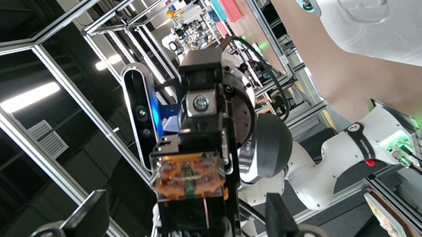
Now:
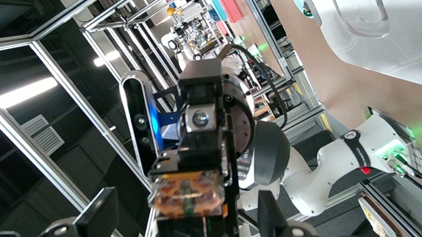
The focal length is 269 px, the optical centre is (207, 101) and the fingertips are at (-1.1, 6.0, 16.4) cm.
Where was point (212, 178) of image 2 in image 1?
[213, 160]
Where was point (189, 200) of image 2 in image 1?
[190, 182]
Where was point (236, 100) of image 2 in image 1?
[237, 90]
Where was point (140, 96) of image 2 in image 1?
[141, 87]
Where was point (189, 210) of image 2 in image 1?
[190, 192]
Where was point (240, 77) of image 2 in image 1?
[240, 69]
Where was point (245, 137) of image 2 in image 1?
[245, 127]
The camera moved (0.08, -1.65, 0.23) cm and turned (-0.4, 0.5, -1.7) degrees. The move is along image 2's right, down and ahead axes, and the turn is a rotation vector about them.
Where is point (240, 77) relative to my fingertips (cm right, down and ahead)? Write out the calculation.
Match in image 1: (240, 69)
Lens distortion: small
With the camera's turn undone = (240, 69) rotated by (0.4, -0.5, 1.7) degrees = (239, 68)
Shift in y = 68 − 77 = -9 px, too small to triangulate
Estimated depth ≈ 34.8 cm
Right of the camera = (x − centre x) × depth ÷ focal length = (240 − 207) × 34.8 ÷ 269 = 4.3 cm
Down from the camera = (y − centre y) × depth ÷ focal length = (77 − 101) × 34.8 ÷ 269 = -3.1 cm
Offset = (right, down, depth) − fingertips = (4.3, -3.1, 34.8) − (-1.1, 6.0, 16.4) = (5.4, -9.1, 18.4) cm
Would the fingertips close on that exact spot? no
